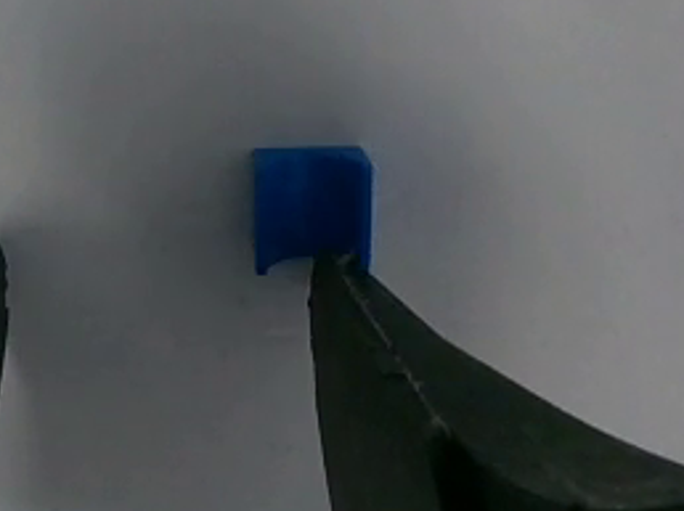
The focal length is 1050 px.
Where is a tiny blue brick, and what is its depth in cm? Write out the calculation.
Position in the image: (308, 189)
Edges: (256, 211), (370, 208)
Apparent span = √((370 - 256)² + (211 - 208)²) = 114 px
Actual span ≈ 1.6 cm
Distance from the camera = focal length × actual span / apparent span = 1050 × 1.6 / 114 = 14.7 cm
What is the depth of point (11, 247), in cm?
14.9
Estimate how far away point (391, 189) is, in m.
0.147
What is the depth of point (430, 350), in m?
0.103
